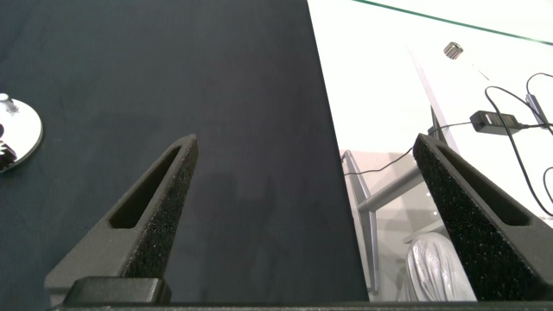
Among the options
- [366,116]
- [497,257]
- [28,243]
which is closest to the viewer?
[497,257]

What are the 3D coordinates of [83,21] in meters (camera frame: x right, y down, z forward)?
(-0.400, -0.273, 0.564)

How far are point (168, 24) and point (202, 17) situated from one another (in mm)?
81

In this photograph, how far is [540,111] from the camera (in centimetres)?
83.7

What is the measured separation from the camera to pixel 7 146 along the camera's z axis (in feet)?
1.28

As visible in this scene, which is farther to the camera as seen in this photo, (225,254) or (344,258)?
(344,258)

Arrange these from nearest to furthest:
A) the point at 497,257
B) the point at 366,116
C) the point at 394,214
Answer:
the point at 497,257
the point at 394,214
the point at 366,116

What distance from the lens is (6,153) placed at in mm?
386

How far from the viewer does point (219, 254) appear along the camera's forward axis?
1.362 ft

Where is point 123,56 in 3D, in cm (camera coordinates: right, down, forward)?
(-30.7, -19.4, 54.6)

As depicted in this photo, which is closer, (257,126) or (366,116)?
(257,126)

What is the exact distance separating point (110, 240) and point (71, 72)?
570mm

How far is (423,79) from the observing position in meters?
0.80

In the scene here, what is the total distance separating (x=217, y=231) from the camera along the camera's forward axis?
43.0 centimetres

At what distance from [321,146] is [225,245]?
261 mm

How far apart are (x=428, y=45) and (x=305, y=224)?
0.74 m

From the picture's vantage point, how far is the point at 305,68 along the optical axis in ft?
2.14

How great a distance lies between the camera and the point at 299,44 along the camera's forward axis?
2.266 ft

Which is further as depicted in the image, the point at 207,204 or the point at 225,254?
the point at 207,204

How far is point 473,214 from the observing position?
8.4 centimetres

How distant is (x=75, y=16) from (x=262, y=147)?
1.533 feet

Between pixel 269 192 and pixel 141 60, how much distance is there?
364mm

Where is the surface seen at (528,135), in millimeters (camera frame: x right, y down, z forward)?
(671, -56, 754)
